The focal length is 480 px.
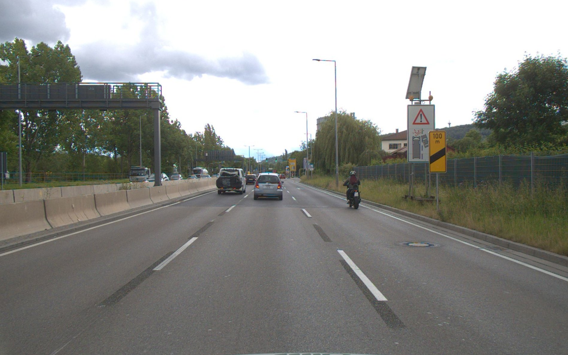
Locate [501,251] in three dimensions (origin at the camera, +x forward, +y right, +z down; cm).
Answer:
(1000, 450, 147)

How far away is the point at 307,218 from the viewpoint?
1735cm

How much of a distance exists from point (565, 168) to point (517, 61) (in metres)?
20.3

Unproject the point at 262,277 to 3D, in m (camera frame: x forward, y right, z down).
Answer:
(7.18, -0.32, 1.41)

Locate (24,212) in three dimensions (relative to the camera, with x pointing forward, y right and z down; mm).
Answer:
(11456, -6113, 797)

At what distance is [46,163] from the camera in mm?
73233

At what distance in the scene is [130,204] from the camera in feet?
64.6

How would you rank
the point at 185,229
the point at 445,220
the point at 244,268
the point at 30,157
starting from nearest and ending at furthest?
the point at 244,268 < the point at 185,229 < the point at 445,220 < the point at 30,157

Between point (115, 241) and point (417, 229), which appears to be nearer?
point (115, 241)

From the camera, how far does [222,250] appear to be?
970 cm

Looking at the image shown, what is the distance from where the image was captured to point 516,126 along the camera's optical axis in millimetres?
34870

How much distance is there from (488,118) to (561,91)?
466 centimetres

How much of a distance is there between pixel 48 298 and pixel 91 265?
7.02 feet

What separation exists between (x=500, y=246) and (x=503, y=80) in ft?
82.5

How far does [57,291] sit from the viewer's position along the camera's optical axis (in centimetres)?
640

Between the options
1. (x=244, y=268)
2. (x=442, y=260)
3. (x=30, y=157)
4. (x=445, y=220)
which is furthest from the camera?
(x=30, y=157)

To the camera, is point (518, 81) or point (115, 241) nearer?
point (115, 241)

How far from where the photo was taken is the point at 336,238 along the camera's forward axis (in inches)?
467

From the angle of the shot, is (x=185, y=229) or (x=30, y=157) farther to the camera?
(x=30, y=157)

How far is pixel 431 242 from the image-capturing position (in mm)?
11446

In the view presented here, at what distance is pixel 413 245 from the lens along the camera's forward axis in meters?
10.7

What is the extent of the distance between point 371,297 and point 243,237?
6.04m

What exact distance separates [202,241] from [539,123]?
30.2m
